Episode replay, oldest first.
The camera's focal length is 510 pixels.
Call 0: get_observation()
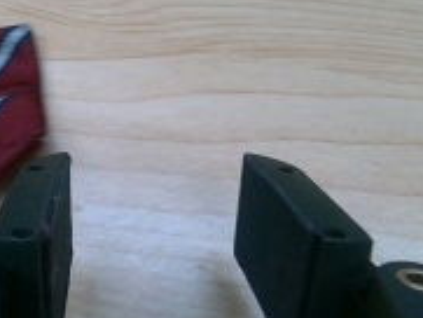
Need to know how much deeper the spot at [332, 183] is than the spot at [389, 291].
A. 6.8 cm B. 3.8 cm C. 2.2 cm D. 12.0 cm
A
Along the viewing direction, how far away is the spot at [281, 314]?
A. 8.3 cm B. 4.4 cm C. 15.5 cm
A
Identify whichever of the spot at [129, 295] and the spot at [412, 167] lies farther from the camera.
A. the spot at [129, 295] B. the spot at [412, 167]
B
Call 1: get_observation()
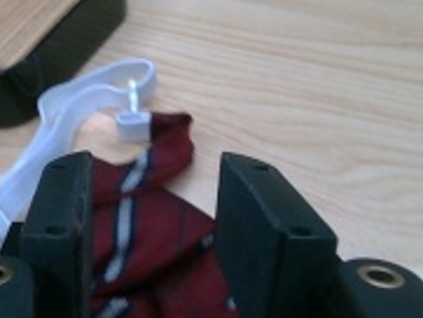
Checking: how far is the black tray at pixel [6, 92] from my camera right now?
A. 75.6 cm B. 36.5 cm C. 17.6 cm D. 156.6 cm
C
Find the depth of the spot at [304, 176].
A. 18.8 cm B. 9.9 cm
A
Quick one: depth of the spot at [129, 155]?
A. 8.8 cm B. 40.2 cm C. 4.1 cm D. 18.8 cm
D
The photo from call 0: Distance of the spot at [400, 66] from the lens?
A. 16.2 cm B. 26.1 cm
A
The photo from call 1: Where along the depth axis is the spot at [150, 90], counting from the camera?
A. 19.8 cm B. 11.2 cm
A
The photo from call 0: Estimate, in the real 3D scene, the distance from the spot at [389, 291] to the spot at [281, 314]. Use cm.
1.9 cm.
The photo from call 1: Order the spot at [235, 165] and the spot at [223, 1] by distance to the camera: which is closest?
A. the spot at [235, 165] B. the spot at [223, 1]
A
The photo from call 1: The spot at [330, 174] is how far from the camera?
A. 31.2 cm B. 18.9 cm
B
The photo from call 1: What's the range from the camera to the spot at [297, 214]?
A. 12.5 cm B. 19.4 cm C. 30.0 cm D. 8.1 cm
D
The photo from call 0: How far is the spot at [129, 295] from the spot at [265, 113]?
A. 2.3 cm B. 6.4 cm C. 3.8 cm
B
